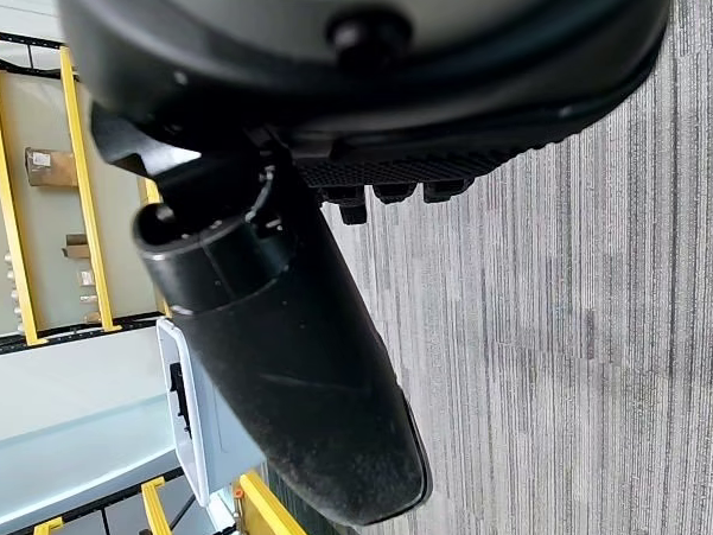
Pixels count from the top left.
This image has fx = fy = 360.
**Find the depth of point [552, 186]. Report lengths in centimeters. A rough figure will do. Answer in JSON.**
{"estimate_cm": 62}

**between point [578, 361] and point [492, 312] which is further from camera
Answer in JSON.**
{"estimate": "point [492, 312]"}

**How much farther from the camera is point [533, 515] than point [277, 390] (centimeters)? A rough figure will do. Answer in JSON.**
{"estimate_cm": 65}

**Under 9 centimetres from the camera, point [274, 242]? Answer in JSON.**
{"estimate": true}

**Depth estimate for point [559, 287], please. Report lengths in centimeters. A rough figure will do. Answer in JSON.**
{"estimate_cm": 63}

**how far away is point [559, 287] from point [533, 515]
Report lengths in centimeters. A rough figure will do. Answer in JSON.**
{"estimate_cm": 47}

